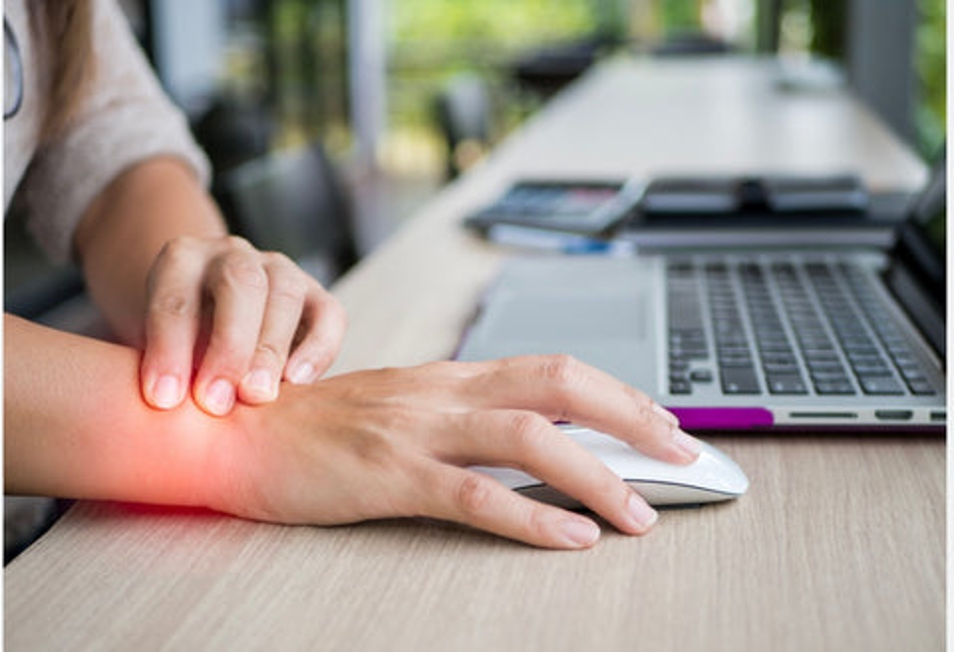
1. How long is the white computer mouse, measured along its longest visible side, in centimeters?
10.4
